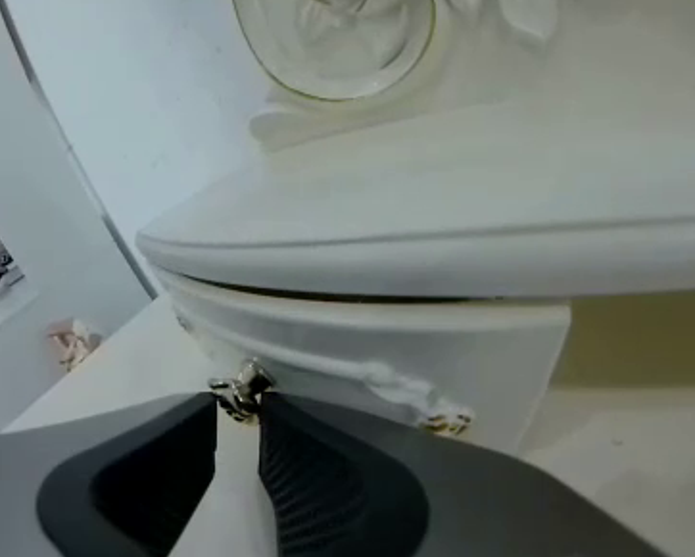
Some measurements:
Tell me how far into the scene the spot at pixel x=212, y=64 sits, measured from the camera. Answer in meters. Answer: 0.227 meters
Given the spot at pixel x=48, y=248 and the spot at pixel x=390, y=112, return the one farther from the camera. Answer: the spot at pixel x=48, y=248
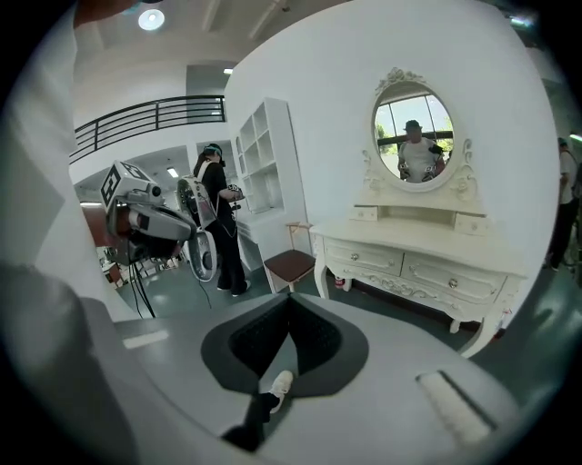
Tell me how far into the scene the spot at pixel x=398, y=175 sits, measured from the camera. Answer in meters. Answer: 0.713 meters
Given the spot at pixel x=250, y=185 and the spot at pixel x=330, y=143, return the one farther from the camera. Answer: the spot at pixel x=250, y=185
